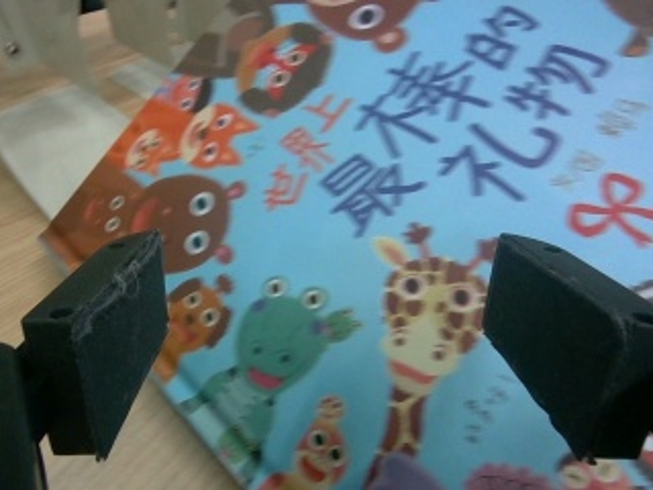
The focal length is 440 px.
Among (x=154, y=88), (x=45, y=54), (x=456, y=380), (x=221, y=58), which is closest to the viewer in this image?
(x=456, y=380)

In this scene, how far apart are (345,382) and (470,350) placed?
40mm

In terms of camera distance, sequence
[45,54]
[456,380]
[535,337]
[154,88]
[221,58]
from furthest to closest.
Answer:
[154,88] → [45,54] → [221,58] → [456,380] → [535,337]

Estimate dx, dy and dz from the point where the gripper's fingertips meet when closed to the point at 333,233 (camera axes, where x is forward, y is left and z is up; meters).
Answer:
(0.045, -0.003, 0.012)

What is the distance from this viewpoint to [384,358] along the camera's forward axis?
144 millimetres

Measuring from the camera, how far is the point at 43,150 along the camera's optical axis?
0.263 metres

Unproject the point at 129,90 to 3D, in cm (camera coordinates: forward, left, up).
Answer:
(32.0, 14.8, 11.6)

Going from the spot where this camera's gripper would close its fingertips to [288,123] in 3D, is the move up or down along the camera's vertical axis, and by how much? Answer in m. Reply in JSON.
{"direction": "up", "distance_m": 0.055}

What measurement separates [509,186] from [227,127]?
0.108m

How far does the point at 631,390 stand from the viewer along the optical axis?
0.215ft

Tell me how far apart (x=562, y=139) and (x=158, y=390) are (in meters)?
0.170

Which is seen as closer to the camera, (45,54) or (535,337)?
(535,337)

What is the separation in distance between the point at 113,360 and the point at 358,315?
91mm

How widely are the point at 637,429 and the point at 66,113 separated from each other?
1.112 ft

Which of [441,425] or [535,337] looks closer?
[535,337]

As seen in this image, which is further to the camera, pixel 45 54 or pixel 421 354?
pixel 45 54

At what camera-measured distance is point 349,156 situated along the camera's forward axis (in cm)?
16.4

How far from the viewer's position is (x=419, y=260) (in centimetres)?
15.0

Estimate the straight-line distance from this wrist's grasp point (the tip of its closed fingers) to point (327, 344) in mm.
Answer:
43

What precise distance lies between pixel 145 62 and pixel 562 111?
0.319m

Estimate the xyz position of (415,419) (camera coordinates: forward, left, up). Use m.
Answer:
(0.138, -0.027, -0.053)

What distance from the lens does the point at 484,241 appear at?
144mm

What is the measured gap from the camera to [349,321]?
149 millimetres

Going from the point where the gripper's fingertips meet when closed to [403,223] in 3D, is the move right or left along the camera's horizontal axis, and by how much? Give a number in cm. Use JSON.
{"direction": "right", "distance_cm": 2.7}

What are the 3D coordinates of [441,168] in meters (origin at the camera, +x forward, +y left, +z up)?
(0.158, -0.039, 0.027)

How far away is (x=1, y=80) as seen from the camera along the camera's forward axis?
1.046 ft

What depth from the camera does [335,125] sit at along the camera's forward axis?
0.554 feet
